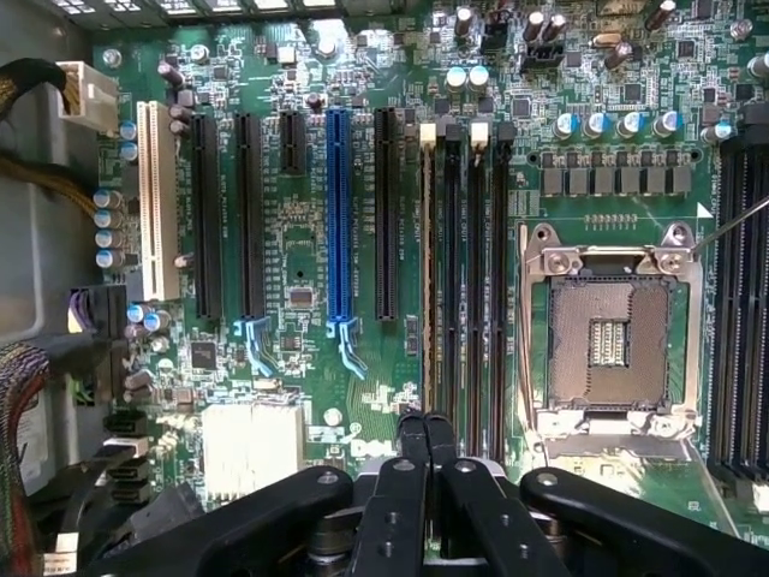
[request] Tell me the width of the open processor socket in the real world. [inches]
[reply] 3.0
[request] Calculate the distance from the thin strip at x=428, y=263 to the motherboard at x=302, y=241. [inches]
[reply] 2.3
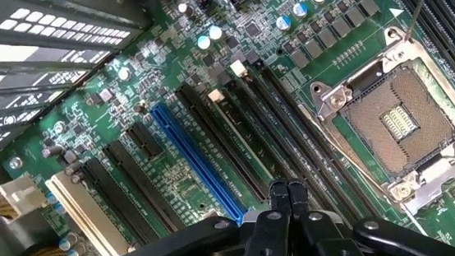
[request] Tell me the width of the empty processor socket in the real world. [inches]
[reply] 1.9
